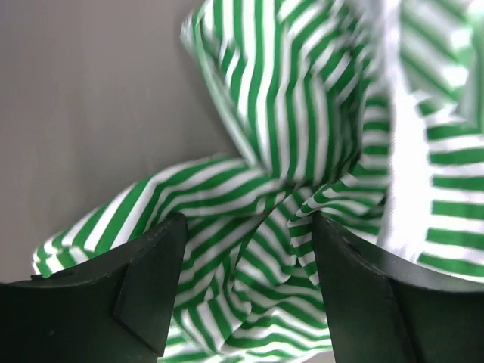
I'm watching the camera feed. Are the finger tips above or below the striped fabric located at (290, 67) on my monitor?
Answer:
below
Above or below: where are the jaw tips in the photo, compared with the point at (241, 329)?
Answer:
above
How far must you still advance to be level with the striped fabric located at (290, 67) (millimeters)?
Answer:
about 52 mm
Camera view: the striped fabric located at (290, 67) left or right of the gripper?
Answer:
right
